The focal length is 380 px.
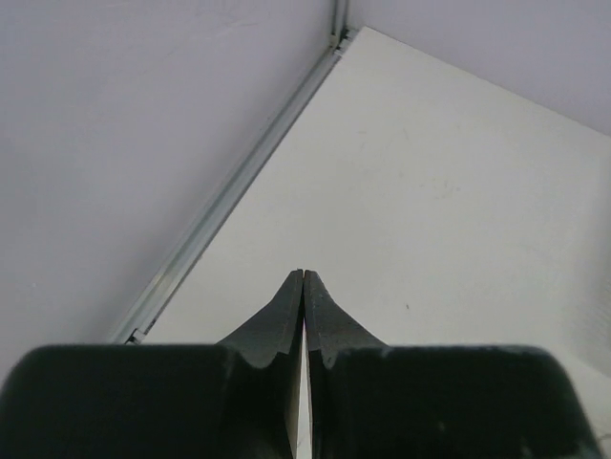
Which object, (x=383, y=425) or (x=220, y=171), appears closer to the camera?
(x=383, y=425)

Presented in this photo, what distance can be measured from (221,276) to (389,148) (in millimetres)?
341

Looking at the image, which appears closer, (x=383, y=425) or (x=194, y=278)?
(x=383, y=425)

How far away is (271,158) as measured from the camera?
0.62 m

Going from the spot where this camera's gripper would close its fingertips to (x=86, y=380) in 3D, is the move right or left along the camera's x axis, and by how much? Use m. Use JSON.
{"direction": "left", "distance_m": 0.016}

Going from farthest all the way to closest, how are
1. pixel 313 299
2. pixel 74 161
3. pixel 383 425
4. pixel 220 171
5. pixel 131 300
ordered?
pixel 220 171, pixel 131 300, pixel 74 161, pixel 313 299, pixel 383 425

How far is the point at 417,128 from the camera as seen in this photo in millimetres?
624

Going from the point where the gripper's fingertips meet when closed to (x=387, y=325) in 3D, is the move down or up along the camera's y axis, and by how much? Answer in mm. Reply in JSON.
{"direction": "down", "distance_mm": 102}

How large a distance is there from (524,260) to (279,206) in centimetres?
38.3

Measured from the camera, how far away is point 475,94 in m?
0.64

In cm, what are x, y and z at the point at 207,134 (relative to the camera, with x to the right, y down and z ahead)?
(-12.2, -15.4, 54.0)

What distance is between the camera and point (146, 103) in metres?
0.40

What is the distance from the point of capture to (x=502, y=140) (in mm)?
610

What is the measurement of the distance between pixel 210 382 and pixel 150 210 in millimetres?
522

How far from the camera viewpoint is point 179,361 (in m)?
0.03

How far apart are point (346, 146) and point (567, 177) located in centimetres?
36.6

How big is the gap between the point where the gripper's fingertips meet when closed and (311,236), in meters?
0.42

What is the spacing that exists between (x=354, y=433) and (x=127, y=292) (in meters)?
0.59

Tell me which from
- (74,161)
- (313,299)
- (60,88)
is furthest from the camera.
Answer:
(74,161)

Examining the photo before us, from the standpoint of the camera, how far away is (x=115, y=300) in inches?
21.60

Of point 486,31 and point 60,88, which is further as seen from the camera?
point 486,31

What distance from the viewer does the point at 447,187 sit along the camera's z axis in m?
0.59

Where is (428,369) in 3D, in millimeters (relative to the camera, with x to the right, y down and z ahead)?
(12, 11, 31)

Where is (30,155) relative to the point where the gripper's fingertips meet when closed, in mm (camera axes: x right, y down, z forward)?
(-219, -90, 169)

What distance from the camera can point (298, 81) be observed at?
0.68 m

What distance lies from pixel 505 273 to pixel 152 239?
526 mm

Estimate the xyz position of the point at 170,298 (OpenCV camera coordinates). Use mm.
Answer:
(-180, 86, 555)
